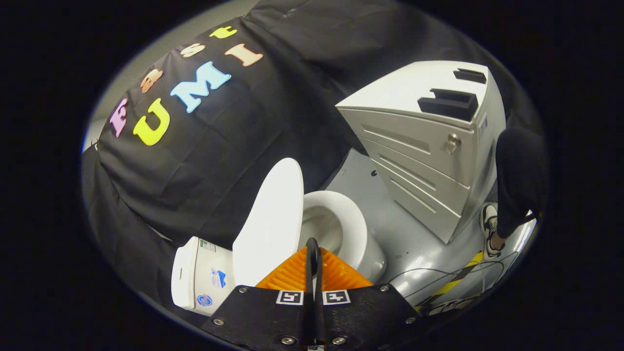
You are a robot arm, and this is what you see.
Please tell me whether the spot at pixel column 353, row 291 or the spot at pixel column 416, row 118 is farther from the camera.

The spot at pixel column 416, row 118

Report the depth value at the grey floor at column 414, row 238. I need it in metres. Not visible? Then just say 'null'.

0.531 m

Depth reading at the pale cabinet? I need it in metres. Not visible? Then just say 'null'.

0.199 m

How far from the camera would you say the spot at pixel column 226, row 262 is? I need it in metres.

0.383 m

